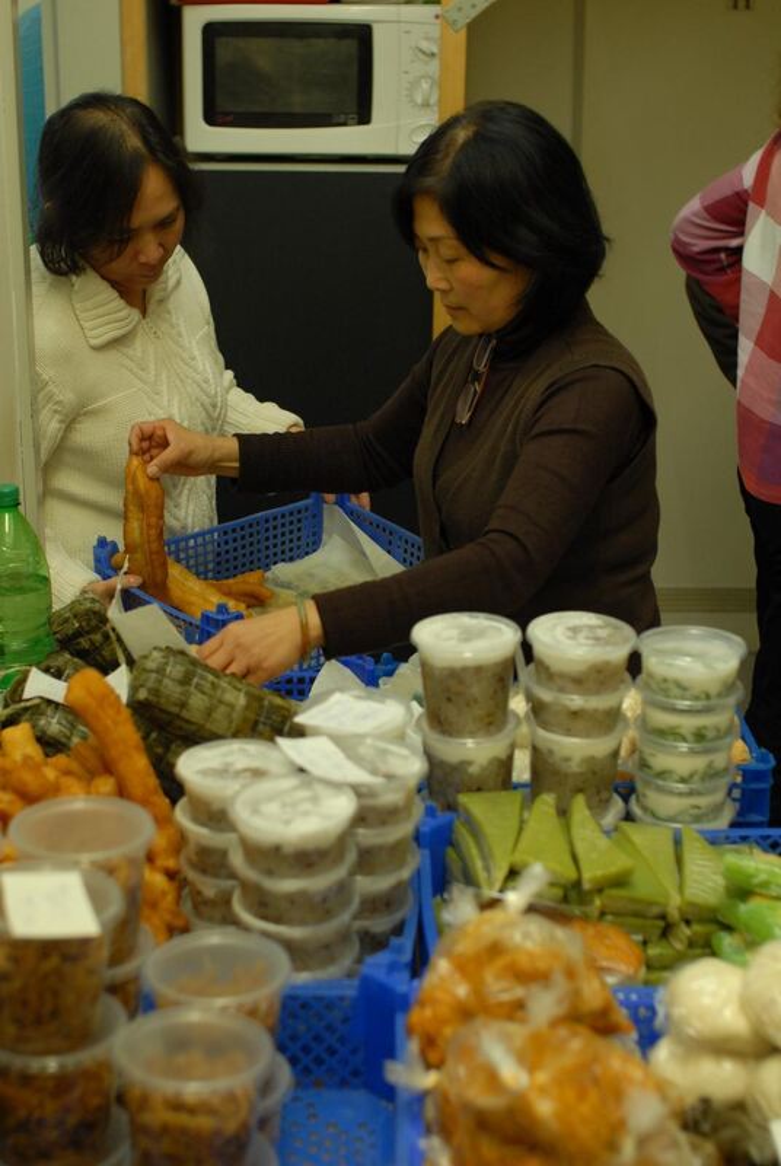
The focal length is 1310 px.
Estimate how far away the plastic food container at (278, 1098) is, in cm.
96.5
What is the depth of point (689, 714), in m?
1.38
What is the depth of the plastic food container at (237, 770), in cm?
119.0
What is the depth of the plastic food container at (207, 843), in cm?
117.5
